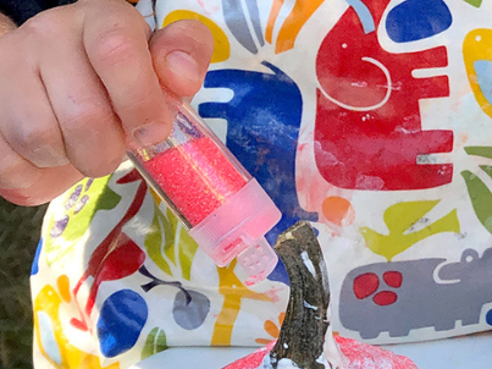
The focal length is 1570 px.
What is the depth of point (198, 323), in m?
0.717
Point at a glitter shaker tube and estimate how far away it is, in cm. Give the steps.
Location: (211, 196)
Endpoints: (167, 138), (271, 270)
Apparent size = sqrt((271 - 167)^2 + (270 - 138)^2) = 168 px
Physical size ≈ 6.1 cm
Depth = focal length * physical size / apparent size = 1570 * 6.1 / 168 = 57.0 cm
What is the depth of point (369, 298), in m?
0.713
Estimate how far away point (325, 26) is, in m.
0.672
